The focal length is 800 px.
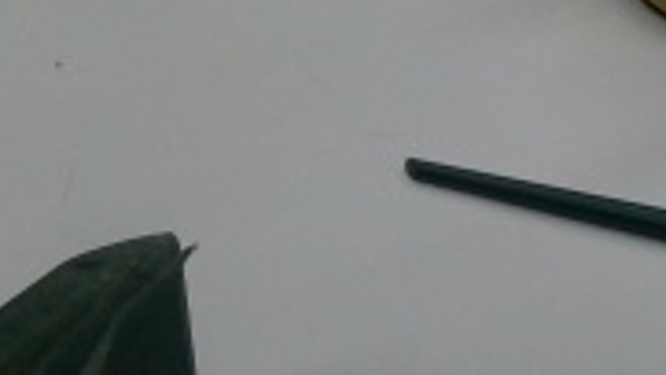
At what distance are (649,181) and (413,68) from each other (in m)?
0.081

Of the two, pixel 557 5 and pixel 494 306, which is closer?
pixel 494 306

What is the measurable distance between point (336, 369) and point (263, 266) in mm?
35

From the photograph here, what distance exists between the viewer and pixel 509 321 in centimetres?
17.9

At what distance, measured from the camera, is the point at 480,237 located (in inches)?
7.77

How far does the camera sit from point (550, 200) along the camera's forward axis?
200 millimetres

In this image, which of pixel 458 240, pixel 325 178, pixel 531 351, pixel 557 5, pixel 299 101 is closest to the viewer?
pixel 531 351

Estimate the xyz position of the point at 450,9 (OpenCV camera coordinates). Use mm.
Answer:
(40, -59, 266)

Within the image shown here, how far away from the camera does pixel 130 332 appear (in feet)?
0.266

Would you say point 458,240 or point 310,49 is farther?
point 310,49

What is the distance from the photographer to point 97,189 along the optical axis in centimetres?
22.3

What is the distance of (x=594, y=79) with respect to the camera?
0.770ft

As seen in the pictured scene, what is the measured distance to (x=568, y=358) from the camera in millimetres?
170

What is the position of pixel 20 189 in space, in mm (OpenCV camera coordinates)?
(-79, 1, 226)

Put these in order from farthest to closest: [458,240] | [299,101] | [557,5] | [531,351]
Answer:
[557,5]
[299,101]
[458,240]
[531,351]

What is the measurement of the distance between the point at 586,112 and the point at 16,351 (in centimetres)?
18.7

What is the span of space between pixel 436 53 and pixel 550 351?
11.3 centimetres

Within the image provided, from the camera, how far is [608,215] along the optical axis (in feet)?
0.637

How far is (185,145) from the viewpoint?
232 mm

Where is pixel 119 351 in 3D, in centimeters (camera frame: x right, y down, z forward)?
(-1.9, 1.5, 7.9)

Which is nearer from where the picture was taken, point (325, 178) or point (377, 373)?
point (377, 373)

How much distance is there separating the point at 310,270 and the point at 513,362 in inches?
2.13

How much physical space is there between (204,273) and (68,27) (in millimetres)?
118
